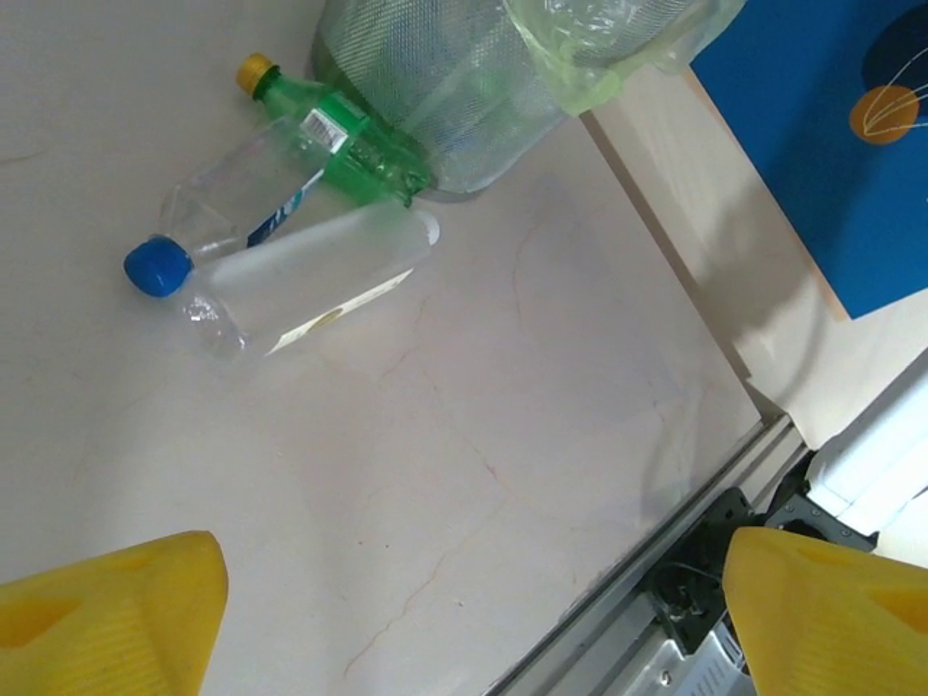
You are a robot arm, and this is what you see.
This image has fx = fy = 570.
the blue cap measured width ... 33mm
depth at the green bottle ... 442mm
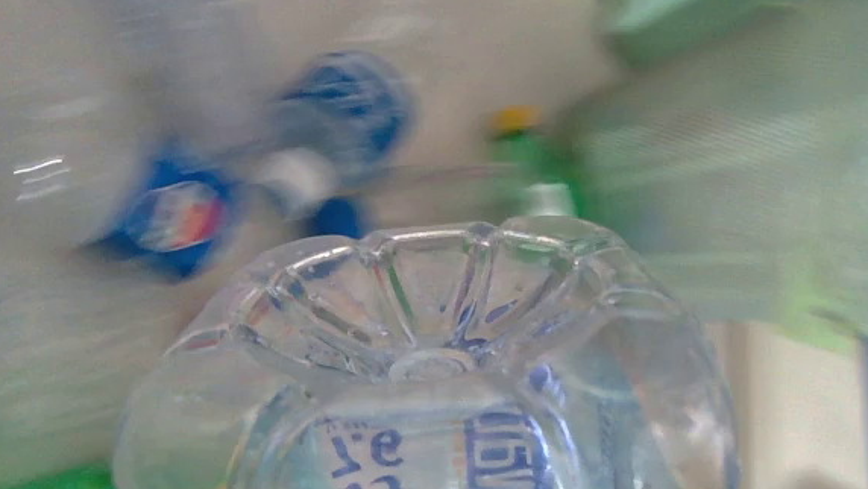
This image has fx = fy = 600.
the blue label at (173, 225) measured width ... 38mm
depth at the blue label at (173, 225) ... 241mm
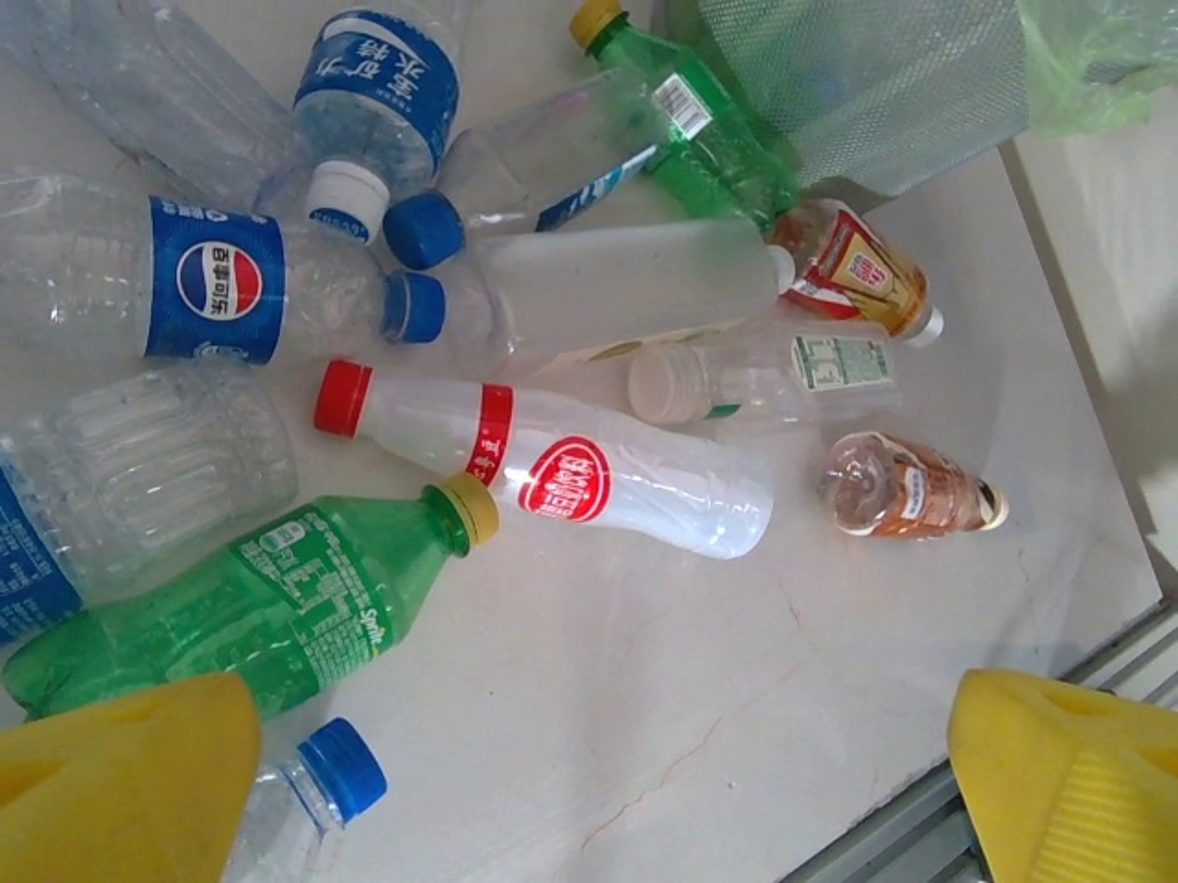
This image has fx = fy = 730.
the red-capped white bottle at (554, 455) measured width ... 50mm
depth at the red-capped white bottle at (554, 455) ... 298mm
